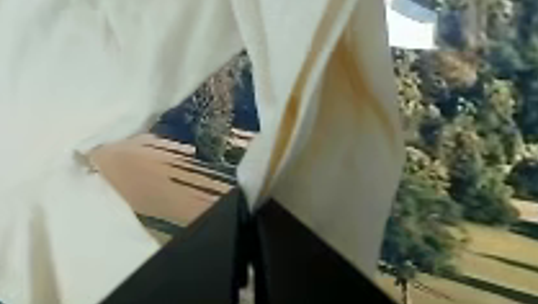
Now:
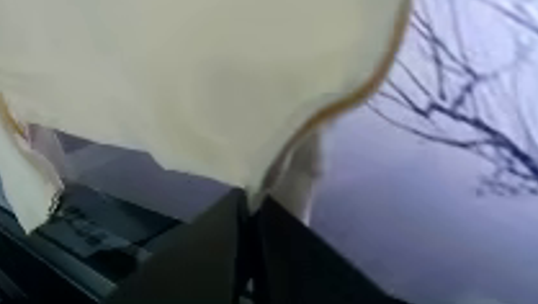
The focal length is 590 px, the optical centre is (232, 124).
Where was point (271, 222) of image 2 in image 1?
on the gripper
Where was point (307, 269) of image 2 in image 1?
on the gripper
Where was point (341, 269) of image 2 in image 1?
on the gripper
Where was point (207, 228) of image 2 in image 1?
on the gripper
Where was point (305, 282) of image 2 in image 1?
on the gripper
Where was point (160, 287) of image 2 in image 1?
on the gripper
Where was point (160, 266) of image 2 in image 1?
on the gripper
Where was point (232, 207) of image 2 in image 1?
on the gripper
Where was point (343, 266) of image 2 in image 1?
on the gripper
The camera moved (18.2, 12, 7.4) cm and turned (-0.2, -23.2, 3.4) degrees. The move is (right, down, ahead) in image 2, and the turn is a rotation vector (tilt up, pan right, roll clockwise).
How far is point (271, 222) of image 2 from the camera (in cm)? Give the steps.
Match in image 1: it moves with the camera, so can't triangulate
Depth by eye ~ 13.7 cm
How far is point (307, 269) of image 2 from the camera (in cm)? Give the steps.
Match in image 1: it moves with the camera, so can't triangulate
Depth by eye ~ 11.3 cm
